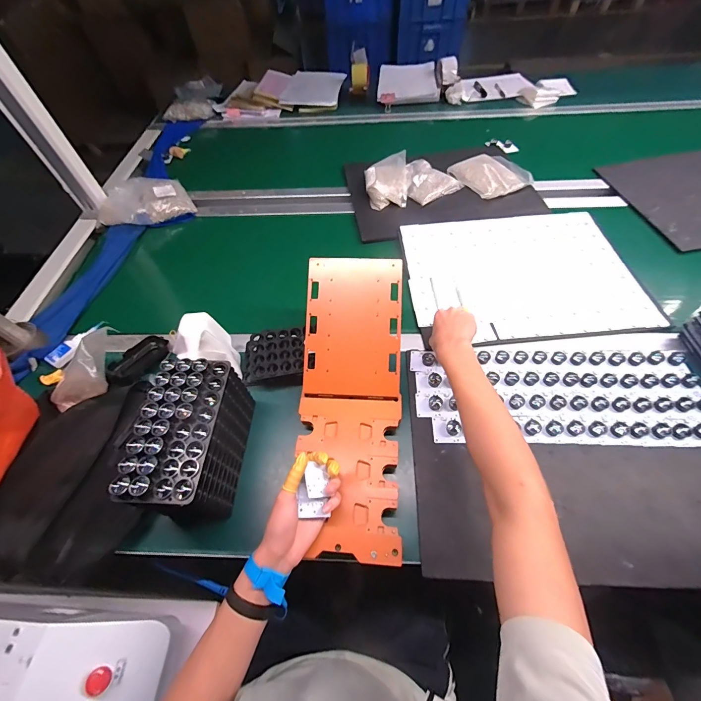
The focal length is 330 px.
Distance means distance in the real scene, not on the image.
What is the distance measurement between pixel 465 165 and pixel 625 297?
53.6 cm

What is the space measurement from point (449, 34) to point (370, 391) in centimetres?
242.5

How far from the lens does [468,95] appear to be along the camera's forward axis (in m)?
1.177

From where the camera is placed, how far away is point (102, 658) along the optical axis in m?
0.473

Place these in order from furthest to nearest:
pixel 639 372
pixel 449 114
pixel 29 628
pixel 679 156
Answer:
1. pixel 449 114
2. pixel 679 156
3. pixel 639 372
4. pixel 29 628

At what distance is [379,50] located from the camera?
6.647 ft

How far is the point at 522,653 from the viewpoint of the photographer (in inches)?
9.94

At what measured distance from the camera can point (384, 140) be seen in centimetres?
117.0

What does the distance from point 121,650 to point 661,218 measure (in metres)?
1.364

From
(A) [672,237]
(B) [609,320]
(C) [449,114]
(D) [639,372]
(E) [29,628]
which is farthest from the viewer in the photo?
(C) [449,114]

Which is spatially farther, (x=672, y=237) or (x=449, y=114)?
(x=449, y=114)

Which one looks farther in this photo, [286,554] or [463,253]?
[463,253]

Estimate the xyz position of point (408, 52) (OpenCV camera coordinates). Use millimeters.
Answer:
(348, -1782, 1996)

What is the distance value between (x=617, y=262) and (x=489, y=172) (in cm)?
38.7

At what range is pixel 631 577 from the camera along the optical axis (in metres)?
0.433

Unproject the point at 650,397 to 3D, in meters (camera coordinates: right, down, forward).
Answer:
(0.500, 0.078, 0.557)

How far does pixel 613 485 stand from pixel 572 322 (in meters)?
0.311

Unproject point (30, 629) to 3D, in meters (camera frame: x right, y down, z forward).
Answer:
(-0.436, 0.381, 0.456)

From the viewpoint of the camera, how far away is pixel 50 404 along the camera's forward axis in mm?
578

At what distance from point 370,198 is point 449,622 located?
92.9 cm

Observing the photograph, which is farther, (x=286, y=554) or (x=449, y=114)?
(x=449, y=114)

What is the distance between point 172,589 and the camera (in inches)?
27.22

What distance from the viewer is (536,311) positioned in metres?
0.694
